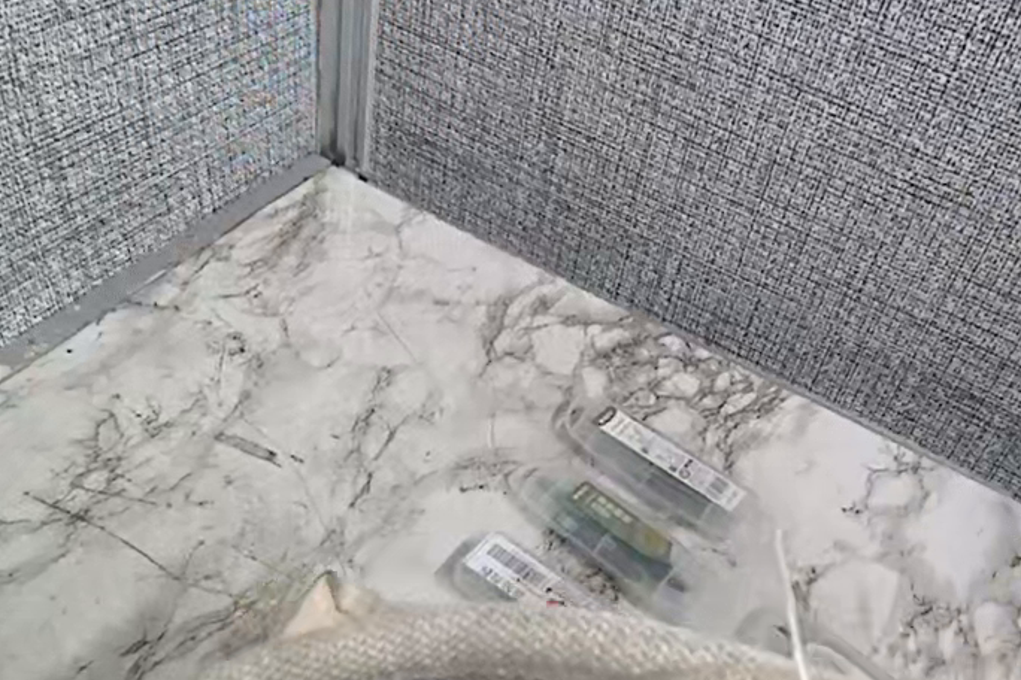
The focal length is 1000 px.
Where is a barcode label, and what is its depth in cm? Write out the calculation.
Position in the image: (666, 455)
Opposite edges: (603, 415), (740, 503)
Apparent size = √((740 − 603)² + (503 − 415)²) = 163 px
Actual size ≈ 10.7 cm
Depth = focal length × actual size ÷ apparent size = 1000 × 10.7 ÷ 163 = 65.6 cm
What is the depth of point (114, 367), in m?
0.620
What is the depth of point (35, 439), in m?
0.570
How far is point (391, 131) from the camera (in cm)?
84.2
